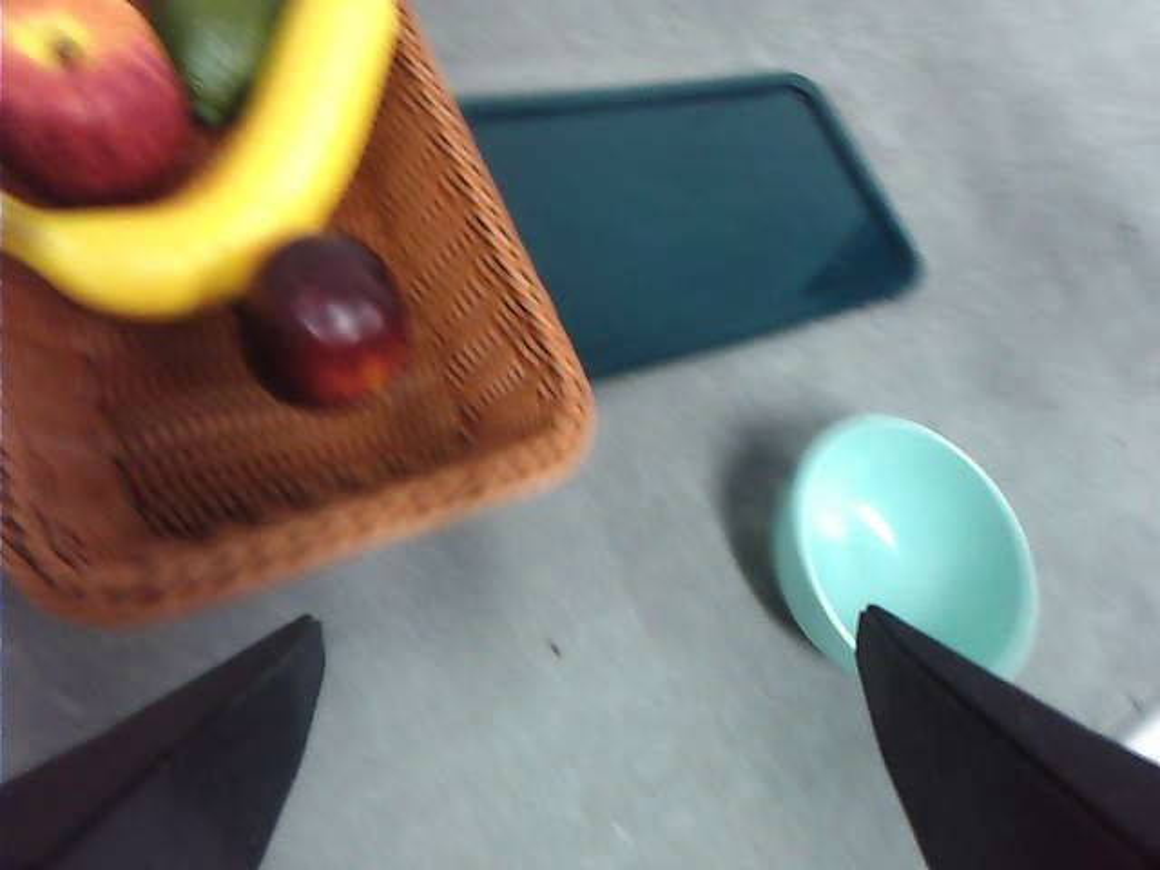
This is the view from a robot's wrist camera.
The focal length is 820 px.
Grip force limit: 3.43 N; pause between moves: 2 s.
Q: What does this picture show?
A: A gripper's two dark fingers are over a grey surface with a woven basket of fruit, a dark teal tray and a mint-coloured bowl.
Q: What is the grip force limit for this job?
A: 3.43 N
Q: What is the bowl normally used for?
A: Holding food
Q: What's the camera depth reading for the green fruit at 216,46?
A: About 32.5 cm
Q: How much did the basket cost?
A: Can't tell from the photo
Q: Which one is more in the foreground, the teal bowl at 907,542 or the brown wicker basket at 463,363?
A: The brown wicker basket
